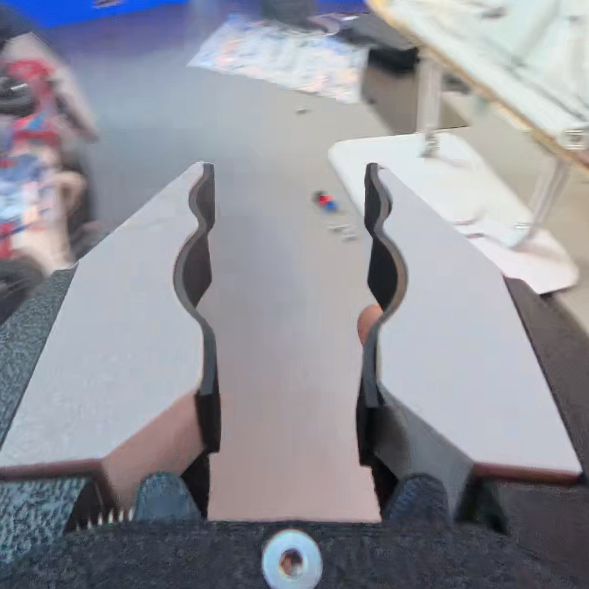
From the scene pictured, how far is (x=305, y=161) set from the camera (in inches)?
19.14

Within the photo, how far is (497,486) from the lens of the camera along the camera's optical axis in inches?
2.60

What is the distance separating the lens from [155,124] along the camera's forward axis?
48.4 cm

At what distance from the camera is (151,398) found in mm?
73

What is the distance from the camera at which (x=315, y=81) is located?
0.584 m

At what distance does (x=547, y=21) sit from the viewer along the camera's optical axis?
288 millimetres

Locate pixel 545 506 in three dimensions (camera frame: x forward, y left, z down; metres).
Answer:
(0.063, -0.029, 0.024)

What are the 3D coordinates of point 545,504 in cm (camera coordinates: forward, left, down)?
(6.3, -2.9, 2.3)

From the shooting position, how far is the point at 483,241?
45.4 centimetres

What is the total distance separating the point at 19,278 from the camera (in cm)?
24.0

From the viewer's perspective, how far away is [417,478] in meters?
0.065
